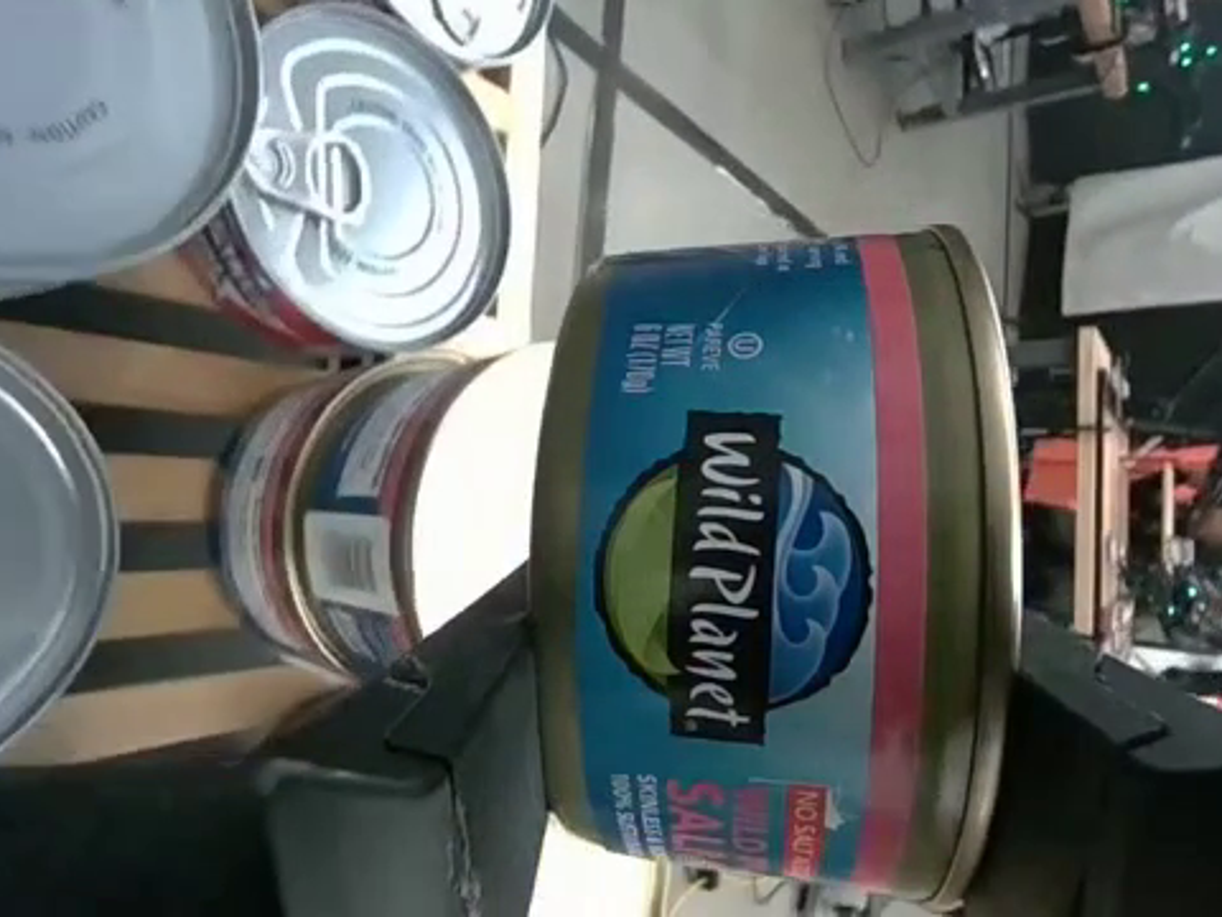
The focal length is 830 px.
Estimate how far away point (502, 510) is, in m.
0.173
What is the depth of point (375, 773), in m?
0.057
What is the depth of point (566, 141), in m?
1.736
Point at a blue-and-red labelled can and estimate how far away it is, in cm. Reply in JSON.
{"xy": [777, 510], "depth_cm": 7.6}
